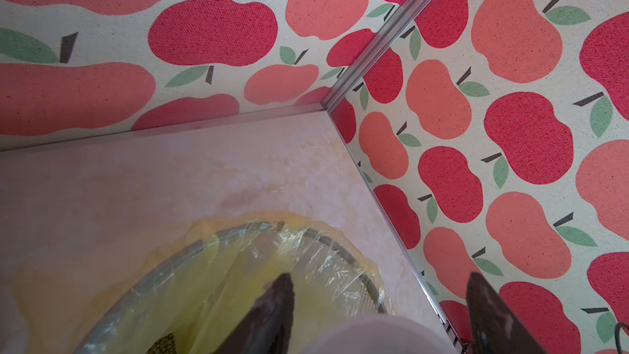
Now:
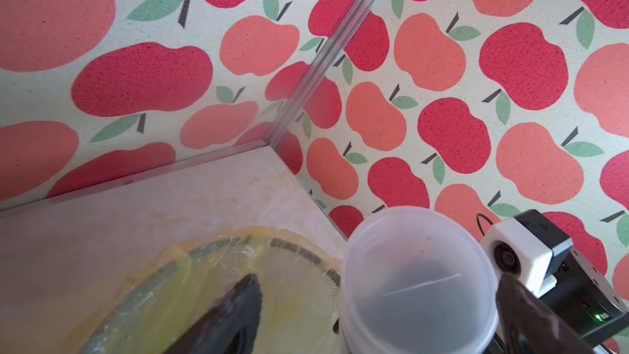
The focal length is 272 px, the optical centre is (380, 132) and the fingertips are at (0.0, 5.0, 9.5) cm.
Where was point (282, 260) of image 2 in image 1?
[314, 254]
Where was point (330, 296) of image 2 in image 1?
[359, 302]
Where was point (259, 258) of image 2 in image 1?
[290, 249]
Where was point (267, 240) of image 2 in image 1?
[301, 230]
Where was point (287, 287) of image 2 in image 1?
[316, 283]
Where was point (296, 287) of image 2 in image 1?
[326, 284]
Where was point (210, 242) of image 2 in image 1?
[240, 225]
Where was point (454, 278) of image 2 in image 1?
out of view
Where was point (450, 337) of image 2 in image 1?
out of view
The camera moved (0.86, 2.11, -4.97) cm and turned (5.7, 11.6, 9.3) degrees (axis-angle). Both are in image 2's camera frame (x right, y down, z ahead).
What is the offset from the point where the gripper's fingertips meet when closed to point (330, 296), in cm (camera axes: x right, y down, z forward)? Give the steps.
Same point in image 1: (359, 302)
Lens distortion: small
With the camera's turn undone = (359, 302) rotated by (-5.7, -11.6, -9.3) degrees = (332, 354)
Shift in y = 354 − 296 = 58 px
Pixels from centre = 354 − 132 = 222 px
Depth = (focal length × move down − pixels from centre × move ahead) ÷ shift = (272 × 2.11 − 222 × (-4.97)) ÷ 58 = (573.92 − (-1103.34)) ÷ 58 = 1677.26 ÷ 58 = 28.9 cm
Right of the camera ≈ -5.2 cm
Down from the camera ≈ 16.3 cm
Offset = (right, down, depth) − fingertips = (-5.2, 16.3, 28.9) − (0.0, 5.0, 9.5) = (-5.2, 11.3, 19.4) cm
Between the fingers? no
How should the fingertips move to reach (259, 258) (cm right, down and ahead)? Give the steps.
Same point in image 1: (290, 249)
Lens distortion: small
With the camera's turn undone = (290, 249) rotated by (-5.7, -11.6, -9.3) degrees = (243, 315)
Shift in y = 315 − 258 = 57 px
Pixels from centre = 315 − 132 = 183 px
Depth = (focal length × move down − pixels from centre × move ahead) ÷ shift = (272 × 2.11 − 183 × (-4.97)) ÷ 57 = (573.92 − (-909.51)) ÷ 57 = 1483.43 ÷ 57 = 26.0 cm
Right of the camera ≈ -11.6 cm
Down from the camera ≈ 11.3 cm
Offset = (right, down, depth) − fingertips = (-11.6, 11.3, 26.0) − (0.0, 5.0, 9.5) = (-11.6, 6.3, 16.5) cm
Between the fingers? no
